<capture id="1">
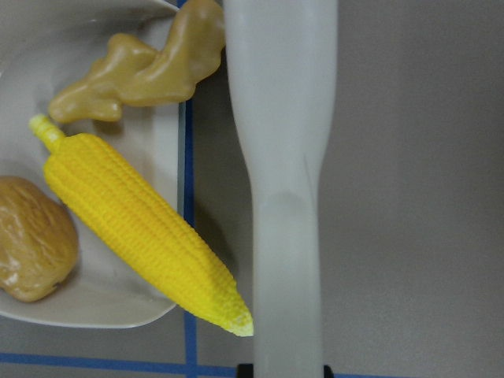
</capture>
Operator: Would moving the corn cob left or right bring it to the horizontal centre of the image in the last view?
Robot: Right
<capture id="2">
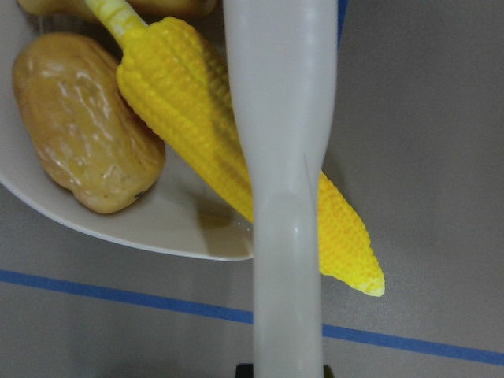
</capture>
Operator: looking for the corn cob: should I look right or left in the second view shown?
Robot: Left
